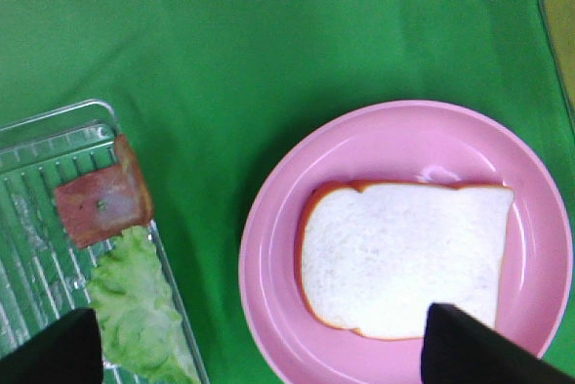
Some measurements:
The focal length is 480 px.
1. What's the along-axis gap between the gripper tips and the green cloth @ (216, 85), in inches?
about 8.4 in
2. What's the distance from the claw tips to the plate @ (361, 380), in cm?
about 22.6 cm
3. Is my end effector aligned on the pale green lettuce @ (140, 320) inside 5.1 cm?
no
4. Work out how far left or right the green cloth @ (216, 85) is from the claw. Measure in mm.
left 25 mm
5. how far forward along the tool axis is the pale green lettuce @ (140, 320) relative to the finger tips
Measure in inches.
about 6.5 in
